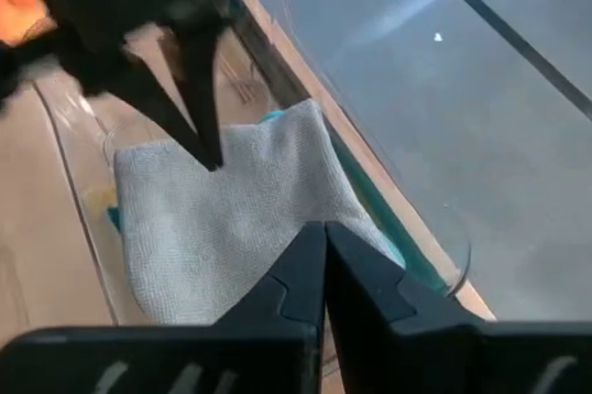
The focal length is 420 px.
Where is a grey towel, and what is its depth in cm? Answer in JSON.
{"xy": [236, 225], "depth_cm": 25.2}
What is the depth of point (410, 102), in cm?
149.2
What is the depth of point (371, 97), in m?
1.495
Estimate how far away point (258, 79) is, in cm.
37.8
